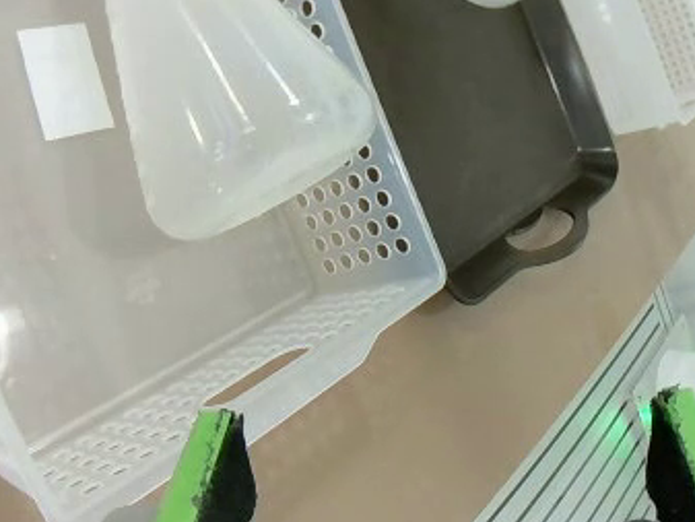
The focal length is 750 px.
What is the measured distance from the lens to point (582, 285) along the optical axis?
594 millimetres

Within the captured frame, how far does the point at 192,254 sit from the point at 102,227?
4.7 centimetres

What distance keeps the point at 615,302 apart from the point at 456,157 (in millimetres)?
239

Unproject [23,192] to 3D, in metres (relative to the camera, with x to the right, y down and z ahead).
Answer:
(-0.134, -0.026, 0.288)

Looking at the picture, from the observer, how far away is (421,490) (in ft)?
1.382

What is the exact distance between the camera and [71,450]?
273mm

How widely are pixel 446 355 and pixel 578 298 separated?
0.184 metres

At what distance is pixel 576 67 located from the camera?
60.4 centimetres

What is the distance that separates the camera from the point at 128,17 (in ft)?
0.923

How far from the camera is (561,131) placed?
606 mm

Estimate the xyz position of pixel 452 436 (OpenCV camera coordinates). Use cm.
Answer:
(6.3, 10.8, 44.8)

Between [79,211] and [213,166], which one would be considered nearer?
[213,166]

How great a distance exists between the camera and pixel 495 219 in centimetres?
51.5

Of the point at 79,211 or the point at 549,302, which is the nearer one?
the point at 79,211

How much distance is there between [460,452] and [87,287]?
257mm

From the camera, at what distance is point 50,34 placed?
30.3 cm

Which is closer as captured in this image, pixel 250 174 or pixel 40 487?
pixel 40 487

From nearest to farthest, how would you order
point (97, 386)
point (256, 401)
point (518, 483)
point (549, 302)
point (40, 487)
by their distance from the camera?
point (40, 487) < point (256, 401) < point (97, 386) < point (549, 302) < point (518, 483)

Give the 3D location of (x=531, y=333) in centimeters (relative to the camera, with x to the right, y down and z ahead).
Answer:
(13.2, 5.3, 52.7)

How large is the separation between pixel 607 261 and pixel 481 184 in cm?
19.1

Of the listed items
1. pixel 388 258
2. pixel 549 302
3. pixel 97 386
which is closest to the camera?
pixel 97 386

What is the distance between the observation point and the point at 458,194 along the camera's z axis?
0.490 meters

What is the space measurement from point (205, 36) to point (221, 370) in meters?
0.141
